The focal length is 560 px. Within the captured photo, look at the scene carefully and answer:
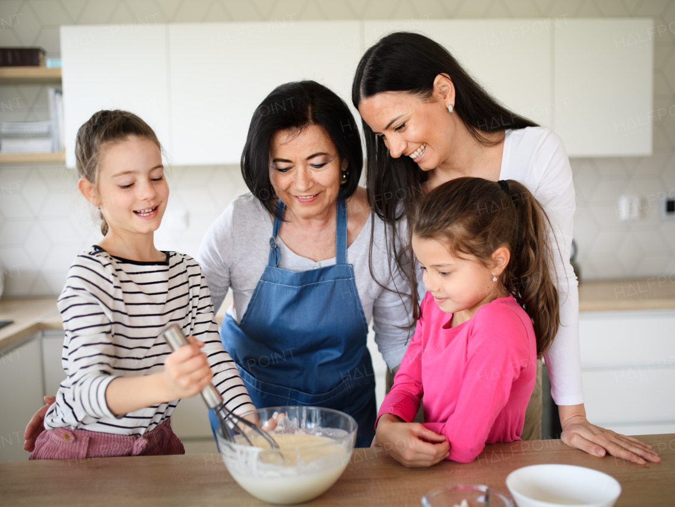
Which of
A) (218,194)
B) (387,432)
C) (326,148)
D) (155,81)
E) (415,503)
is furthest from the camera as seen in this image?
(218,194)

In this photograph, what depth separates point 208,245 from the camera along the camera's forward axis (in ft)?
4.56

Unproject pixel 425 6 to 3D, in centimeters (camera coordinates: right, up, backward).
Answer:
(41, 116, -262)

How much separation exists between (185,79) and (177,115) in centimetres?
15

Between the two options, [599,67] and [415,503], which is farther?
[599,67]

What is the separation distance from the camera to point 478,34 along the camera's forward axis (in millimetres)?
2311

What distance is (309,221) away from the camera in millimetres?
1420

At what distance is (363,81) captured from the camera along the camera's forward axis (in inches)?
48.5

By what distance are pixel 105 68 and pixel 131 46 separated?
0.46ft

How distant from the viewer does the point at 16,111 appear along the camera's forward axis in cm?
258

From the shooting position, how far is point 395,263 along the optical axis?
1.38 metres

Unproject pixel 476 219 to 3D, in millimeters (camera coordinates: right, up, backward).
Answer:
(253, 63, -1017)

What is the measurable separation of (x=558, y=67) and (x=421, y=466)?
6.54 feet

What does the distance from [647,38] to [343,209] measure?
1.77m

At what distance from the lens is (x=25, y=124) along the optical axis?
2431mm

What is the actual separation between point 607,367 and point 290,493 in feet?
6.34

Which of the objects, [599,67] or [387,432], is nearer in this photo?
[387,432]

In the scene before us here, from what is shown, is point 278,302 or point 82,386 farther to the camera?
point 278,302

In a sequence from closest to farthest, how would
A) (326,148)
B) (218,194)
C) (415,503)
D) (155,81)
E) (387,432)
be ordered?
(415,503) → (387,432) → (326,148) → (155,81) → (218,194)

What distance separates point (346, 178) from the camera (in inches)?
54.5

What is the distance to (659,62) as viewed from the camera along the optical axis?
2702 millimetres

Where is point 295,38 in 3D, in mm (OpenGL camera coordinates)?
(-170, 875, -2281)

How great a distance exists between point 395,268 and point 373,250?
0.07m
